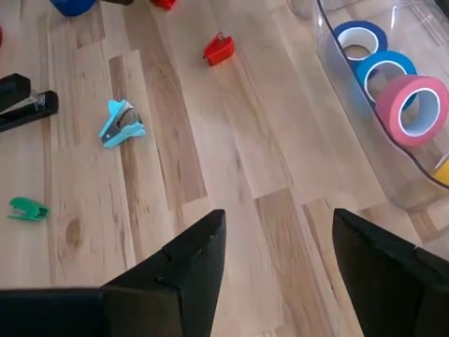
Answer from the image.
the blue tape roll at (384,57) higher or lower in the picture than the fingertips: Higher
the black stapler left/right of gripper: Left
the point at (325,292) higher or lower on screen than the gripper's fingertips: Lower
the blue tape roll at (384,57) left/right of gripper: Right
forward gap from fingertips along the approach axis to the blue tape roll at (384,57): 209 millimetres
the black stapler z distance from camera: 366 millimetres
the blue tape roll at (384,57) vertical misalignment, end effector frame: Up by 53 millimetres
